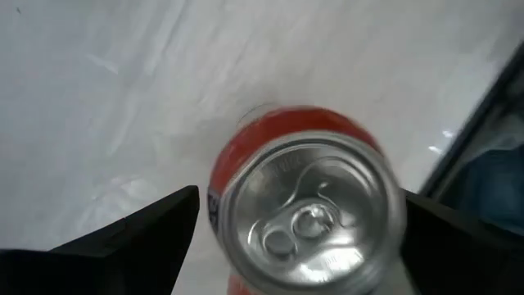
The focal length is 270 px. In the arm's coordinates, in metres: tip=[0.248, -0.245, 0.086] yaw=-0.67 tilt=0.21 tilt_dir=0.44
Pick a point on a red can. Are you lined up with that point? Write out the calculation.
Red can: at (307, 217)
Going straight down, the gripper lands at: (288, 196)
Gap right in the image ≈ -0.002 m
Gap up in the image ≈ 0.010 m, after correcting for the viewing angle (in raw pixels, the point is below the landing spot)
Image right, in the arm's axes = (cos(yaw), sin(yaw)) = (cos(-0.67), sin(-0.67)) = (0.784, -0.621)
Image up, in the arm's axes = (-sin(yaw), cos(yaw)) = (0.621, 0.784)
Move = gap right × image right + gap up × image up = -0.002 × (0.784, -0.621) + 0.010 × (0.621, 0.784) = (0.005, 0.009) m
New position = tip + move = (0.248, -0.245) + (0.005, 0.009) = (0.253, -0.236) m
Length of the move = √(0.005² + 0.009²) = 0.010 m
Lined up (within 0.02 m)? 0.010 < 0.02, so yes
